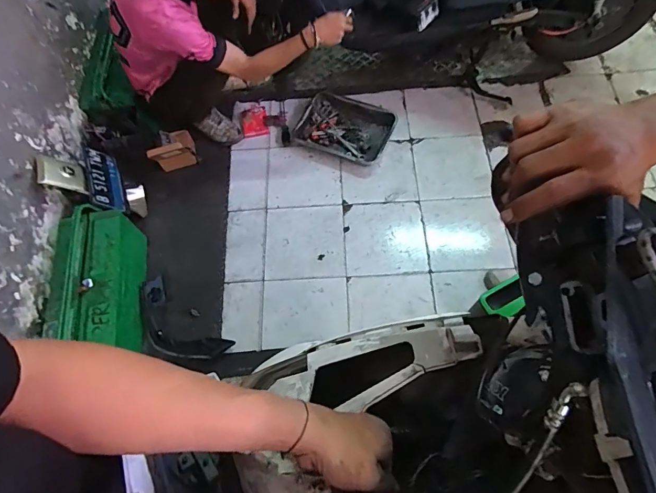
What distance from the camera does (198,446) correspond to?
357 mm

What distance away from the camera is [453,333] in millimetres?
474

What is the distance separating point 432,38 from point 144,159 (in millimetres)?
1223

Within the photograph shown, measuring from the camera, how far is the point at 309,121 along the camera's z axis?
1719 mm

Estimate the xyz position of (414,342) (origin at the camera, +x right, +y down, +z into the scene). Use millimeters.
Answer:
(107, 118, 506)

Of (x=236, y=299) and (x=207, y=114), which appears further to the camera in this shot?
(x=207, y=114)

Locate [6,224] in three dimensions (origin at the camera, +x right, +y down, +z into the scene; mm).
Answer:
(-956, -65, 1214)

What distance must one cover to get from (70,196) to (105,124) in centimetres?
32.8

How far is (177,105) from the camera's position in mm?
1753

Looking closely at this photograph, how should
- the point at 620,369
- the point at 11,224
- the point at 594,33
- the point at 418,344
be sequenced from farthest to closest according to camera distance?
the point at 594,33
the point at 11,224
the point at 418,344
the point at 620,369

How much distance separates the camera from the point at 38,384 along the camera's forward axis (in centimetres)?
30.4

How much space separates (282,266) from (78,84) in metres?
1.115

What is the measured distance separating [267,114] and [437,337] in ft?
4.999

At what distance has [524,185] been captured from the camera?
13.16 inches

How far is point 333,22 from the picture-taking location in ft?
4.060

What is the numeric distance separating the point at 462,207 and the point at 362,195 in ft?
1.256

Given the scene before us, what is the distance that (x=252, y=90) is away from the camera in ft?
5.992

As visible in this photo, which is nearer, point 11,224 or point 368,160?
point 11,224

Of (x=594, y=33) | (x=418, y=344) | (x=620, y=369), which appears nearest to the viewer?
(x=620, y=369)

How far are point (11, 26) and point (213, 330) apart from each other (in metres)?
1.195

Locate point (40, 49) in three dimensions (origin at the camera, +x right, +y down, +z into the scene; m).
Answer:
(-1.018, -0.697, 1.432)

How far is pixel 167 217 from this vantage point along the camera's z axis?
157.9 centimetres

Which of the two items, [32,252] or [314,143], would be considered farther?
[314,143]
